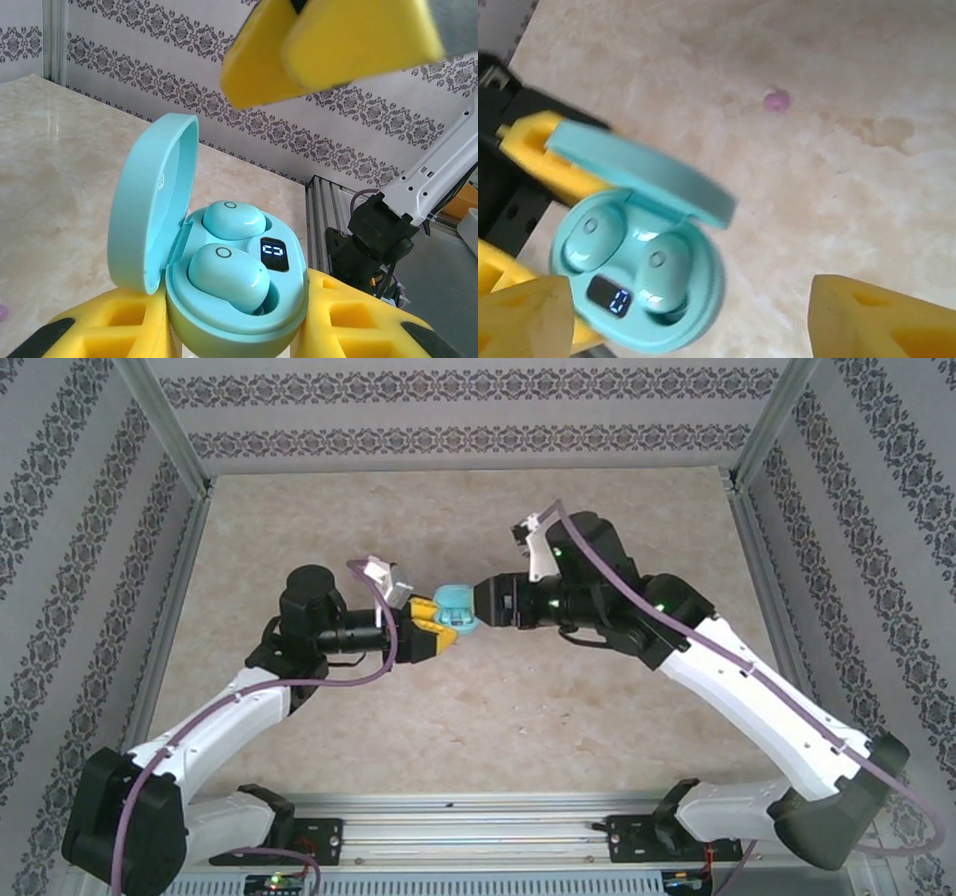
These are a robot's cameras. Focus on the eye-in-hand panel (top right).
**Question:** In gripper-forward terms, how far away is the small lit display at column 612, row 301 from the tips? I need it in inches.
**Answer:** 1.3 inches.

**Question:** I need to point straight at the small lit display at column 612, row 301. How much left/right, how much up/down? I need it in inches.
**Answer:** Left: 0.9 inches; down: 1.4 inches.

